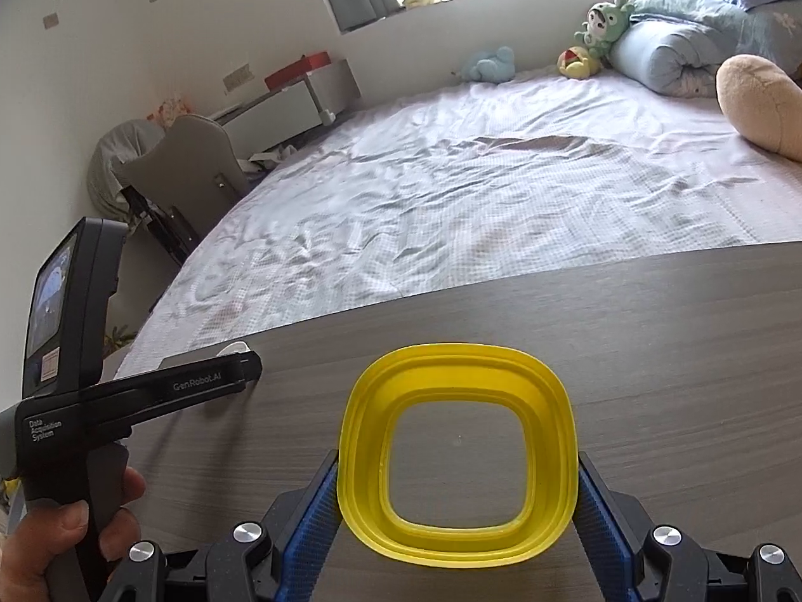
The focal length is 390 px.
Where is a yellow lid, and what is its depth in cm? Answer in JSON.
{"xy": [413, 374], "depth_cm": 12.5}
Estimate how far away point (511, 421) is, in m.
0.162
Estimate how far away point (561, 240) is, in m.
0.400
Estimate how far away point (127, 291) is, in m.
1.194
